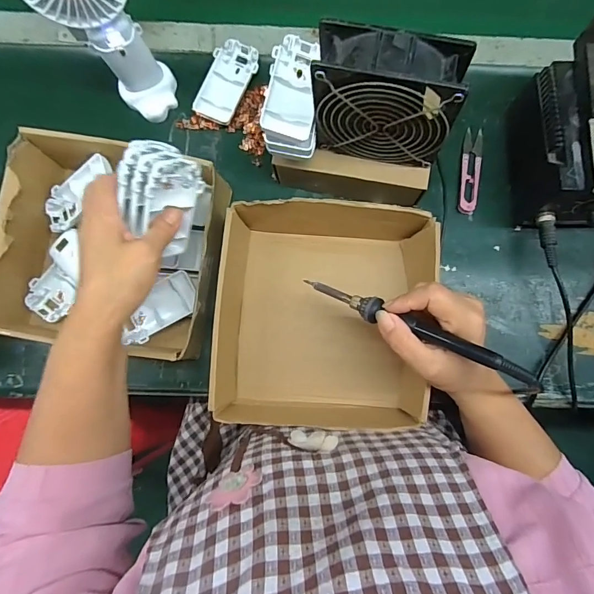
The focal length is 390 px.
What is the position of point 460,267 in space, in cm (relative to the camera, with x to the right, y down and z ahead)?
(19.1, -3.3, 42.9)

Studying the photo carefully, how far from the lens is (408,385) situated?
16.51 inches

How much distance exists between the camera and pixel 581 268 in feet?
1.38

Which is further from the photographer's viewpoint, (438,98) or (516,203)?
(516,203)

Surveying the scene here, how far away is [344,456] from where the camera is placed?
30.0 cm

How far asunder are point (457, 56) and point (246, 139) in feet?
0.81

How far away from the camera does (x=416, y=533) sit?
229 millimetres

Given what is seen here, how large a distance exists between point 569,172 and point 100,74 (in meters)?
0.55

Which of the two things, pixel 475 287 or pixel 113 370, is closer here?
pixel 113 370

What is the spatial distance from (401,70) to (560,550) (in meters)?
0.34

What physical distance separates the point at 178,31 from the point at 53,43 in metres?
0.14

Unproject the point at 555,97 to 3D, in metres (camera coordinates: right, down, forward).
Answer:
(0.256, -0.195, 0.364)

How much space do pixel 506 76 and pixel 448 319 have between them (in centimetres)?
34.7

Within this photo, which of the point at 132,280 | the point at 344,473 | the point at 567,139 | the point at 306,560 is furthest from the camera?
the point at 567,139

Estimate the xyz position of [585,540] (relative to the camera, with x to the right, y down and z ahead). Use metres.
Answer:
(0.171, 0.144, 0.207)

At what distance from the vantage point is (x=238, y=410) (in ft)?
1.29

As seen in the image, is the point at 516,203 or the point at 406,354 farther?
the point at 516,203

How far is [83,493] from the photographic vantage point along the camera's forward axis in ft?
1.04

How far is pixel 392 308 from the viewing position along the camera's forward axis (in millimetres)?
314

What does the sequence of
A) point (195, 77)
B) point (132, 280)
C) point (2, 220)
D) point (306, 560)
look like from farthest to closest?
1. point (195, 77)
2. point (2, 220)
3. point (132, 280)
4. point (306, 560)

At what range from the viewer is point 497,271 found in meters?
0.43

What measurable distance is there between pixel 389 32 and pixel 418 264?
218mm

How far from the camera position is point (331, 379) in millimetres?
432
